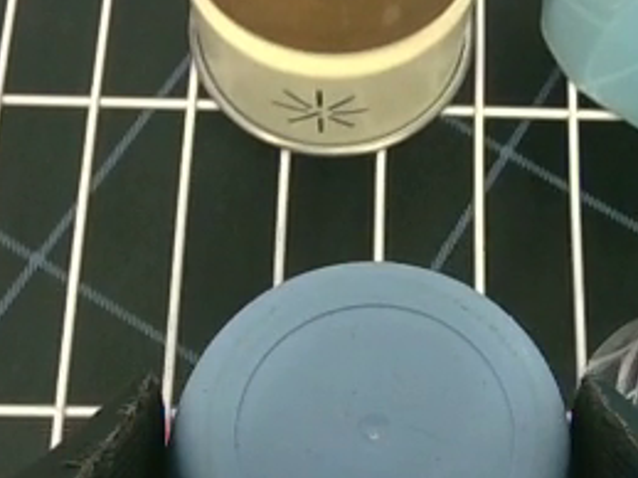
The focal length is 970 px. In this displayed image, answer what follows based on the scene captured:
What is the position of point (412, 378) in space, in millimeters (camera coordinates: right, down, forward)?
(13, 19, 129)

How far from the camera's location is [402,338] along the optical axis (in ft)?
0.433

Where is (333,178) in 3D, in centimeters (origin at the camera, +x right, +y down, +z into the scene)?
(0.5, -1.9, 30.7)

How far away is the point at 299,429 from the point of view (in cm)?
12.7

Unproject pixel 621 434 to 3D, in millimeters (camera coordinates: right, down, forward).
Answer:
(39, 25, 120)

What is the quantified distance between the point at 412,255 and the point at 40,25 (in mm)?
142

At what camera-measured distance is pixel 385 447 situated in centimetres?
12.5

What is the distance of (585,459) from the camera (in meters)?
0.132

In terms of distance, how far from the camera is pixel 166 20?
326mm

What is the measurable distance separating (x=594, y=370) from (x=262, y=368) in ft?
0.439

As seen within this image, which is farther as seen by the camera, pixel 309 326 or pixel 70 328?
pixel 70 328

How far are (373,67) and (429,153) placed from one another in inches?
3.49

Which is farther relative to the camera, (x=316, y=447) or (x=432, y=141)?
(x=432, y=141)

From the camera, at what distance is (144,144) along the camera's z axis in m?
0.311

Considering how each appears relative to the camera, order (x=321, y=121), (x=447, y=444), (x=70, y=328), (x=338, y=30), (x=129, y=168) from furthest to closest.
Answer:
1. (x=129, y=168)
2. (x=70, y=328)
3. (x=321, y=121)
4. (x=338, y=30)
5. (x=447, y=444)

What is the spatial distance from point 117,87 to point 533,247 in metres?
0.142

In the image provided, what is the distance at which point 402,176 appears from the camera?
0.307 m

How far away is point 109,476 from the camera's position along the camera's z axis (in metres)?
0.112

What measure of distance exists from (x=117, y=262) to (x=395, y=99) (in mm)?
107

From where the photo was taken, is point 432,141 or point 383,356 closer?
point 383,356

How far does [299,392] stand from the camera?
5.08 inches

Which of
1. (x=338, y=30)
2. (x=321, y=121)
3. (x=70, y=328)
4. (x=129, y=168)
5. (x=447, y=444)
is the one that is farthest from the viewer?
(x=129, y=168)

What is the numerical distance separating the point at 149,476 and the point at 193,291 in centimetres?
16.9
